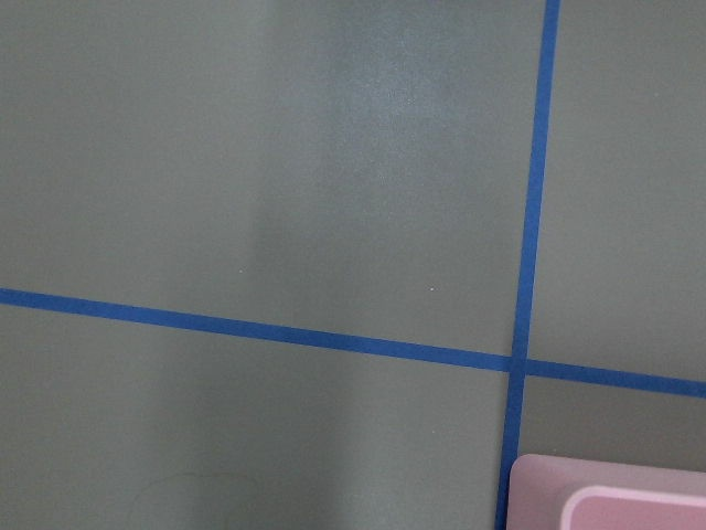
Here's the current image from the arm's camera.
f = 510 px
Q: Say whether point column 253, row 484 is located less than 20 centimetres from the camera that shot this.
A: no
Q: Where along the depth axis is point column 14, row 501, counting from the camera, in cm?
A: 31.4 centimetres
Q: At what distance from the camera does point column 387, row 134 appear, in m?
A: 0.342 metres
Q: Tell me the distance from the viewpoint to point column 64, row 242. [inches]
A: 13.1 inches
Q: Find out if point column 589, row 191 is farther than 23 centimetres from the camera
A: yes
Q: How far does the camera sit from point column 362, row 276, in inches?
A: 13.0 inches
